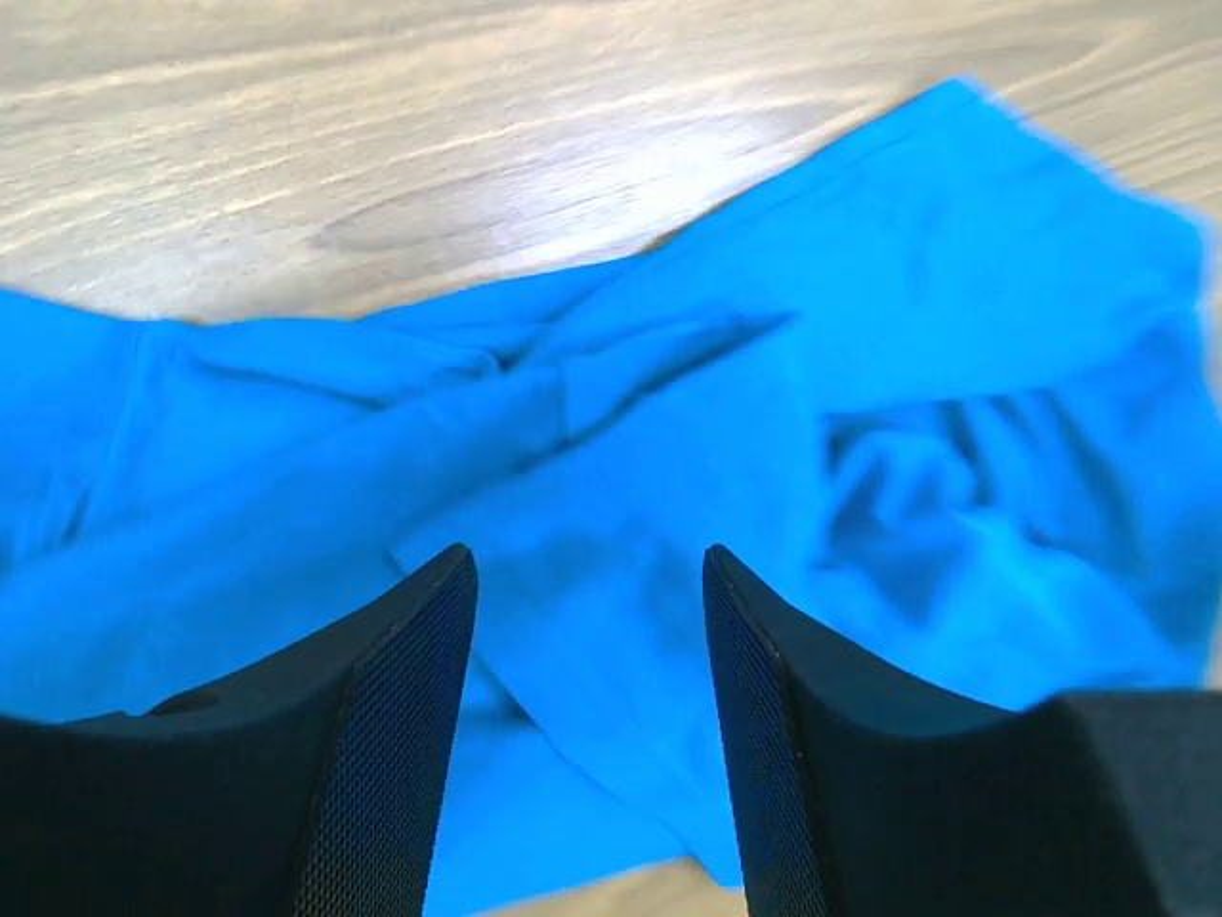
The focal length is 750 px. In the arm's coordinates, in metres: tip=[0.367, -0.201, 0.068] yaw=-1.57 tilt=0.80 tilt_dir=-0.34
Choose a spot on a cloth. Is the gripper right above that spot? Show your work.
Cloth: at (905, 377)
Where the gripper would land: (548, 519)
Gap right in the picture ≈ 0.108 m
Gap up in the picture ≈ 0.032 m
Picture right, in the arm's axes = (cos(yaw), sin(yaw)) = (cos(-1.57), sin(-1.57)) = (0.001, -1.000)
Picture up, in the arm's axes = (-sin(yaw), cos(yaw)) = (1.000, 0.001)
Move = gap right * picture right + gap up * picture up = 0.108 * (0.001, -1.000) + 0.032 * (1.000, 0.001) = (0.032, -0.108) m
New position = tip + move = (0.367, -0.201) + (0.032, -0.108) = (0.399, -0.309) m
Distance to move = sqrt(0.032^2 + (-0.108)^2) = 0.113 m
Lined up (within 0.02 m)? 0.113 >= 0.02, so no
